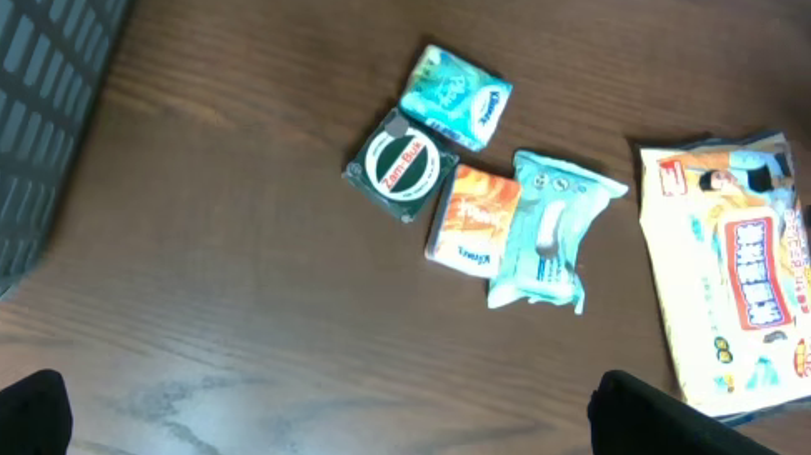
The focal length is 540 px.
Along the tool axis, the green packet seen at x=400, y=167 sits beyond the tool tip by 30.5 cm.
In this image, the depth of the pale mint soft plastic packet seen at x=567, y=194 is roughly 40.2 cm.
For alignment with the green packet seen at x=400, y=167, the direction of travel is right.
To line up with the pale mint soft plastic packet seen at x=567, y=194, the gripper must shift right.
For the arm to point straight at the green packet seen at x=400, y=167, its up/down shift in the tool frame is 7.5 cm down.
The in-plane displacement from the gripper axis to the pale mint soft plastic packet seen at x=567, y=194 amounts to 18.0 cm to the right and 9.3 cm down.
